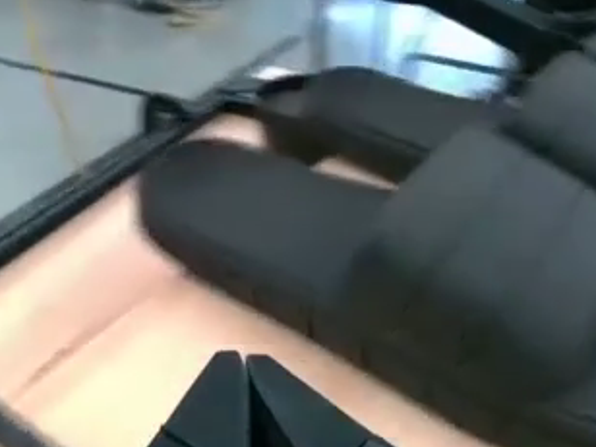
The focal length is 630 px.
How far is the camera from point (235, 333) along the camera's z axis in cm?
49.5

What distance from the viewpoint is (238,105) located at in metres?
0.84

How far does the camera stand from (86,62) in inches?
139.17

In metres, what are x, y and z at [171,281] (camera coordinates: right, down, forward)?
(-0.113, 0.052, 0.547)

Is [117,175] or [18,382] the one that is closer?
[18,382]

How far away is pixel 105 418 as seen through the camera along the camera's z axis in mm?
405

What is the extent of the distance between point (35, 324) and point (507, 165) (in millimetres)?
361

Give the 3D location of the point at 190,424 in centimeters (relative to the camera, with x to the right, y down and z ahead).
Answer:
(-1.3, 2.4, 7.4)

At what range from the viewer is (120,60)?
360.4 cm

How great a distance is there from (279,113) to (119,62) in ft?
10.57

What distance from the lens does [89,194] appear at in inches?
25.31

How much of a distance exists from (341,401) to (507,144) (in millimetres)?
206

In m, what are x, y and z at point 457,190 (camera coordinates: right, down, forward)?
(0.080, -0.016, 0.344)

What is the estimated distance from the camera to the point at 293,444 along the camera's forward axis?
0.237 feet

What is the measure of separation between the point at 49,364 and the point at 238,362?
0.40 m

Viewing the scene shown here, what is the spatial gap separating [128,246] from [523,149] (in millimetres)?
366

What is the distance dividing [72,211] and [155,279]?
0.476 ft

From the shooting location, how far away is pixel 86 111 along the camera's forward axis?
302.9cm

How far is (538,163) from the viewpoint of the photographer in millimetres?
351
